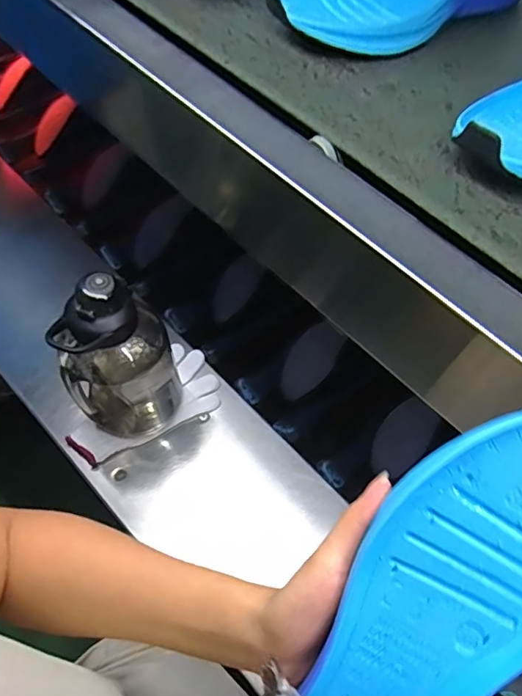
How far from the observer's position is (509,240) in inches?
14.11

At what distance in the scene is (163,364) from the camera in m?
0.727

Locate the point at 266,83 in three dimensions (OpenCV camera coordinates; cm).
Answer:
(0.8, -19.9, 46.8)

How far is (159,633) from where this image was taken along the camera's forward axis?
0.278 m

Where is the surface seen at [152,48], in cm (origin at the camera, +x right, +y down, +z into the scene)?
(-8.2, -22.9, 48.7)

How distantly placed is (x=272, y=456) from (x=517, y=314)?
464 mm

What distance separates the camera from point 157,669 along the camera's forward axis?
0.429m

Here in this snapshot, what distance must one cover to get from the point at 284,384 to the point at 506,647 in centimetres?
62.0

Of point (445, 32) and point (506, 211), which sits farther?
point (445, 32)

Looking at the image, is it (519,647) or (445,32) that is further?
(445,32)

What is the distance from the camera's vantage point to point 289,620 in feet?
0.780

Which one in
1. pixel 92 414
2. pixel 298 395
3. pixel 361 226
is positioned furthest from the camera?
pixel 298 395

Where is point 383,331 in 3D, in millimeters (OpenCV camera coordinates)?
(194, -17, 823)

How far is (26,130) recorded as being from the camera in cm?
114.5

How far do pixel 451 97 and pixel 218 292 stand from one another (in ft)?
1.740

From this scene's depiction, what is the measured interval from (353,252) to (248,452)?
32.5cm

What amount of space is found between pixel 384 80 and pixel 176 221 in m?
0.565

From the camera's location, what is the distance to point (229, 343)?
2.885ft

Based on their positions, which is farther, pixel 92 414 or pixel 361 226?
pixel 92 414

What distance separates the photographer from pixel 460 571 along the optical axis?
228 millimetres

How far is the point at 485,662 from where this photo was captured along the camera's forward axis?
21.5 centimetres

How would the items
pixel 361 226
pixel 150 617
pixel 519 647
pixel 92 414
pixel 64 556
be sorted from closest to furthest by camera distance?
1. pixel 519 647
2. pixel 150 617
3. pixel 64 556
4. pixel 361 226
5. pixel 92 414

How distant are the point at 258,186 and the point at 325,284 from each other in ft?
0.722
